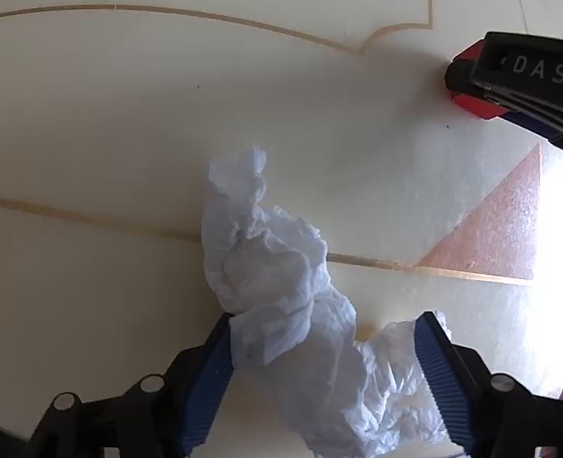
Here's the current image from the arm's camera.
camera range to point (352, 52) (mm) ... 142
camera proximity the tissue located at (298, 317) vs the table located at (116, 108) ... tissue
more distant: point (145, 14) or point (213, 347) ... point (145, 14)
lens-to-point (435, 102) distance (mm) ... 150
